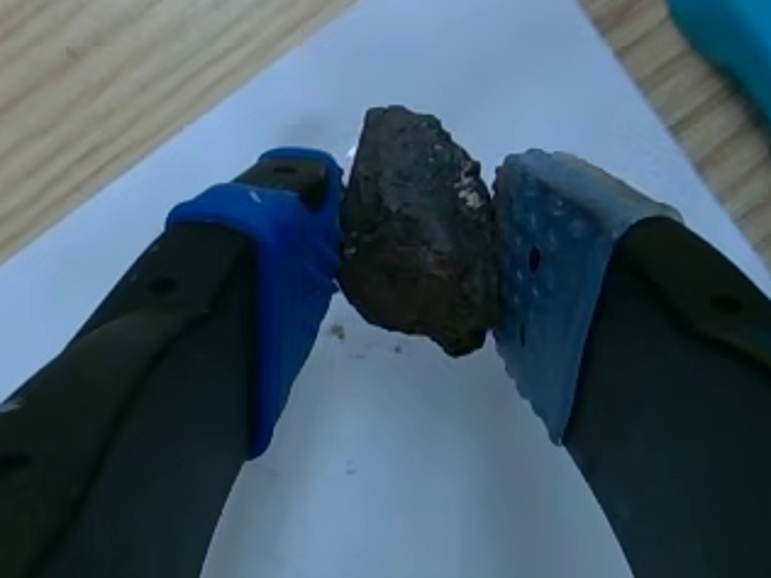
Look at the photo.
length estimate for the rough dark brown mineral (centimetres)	3.4
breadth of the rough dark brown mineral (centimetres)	2.2
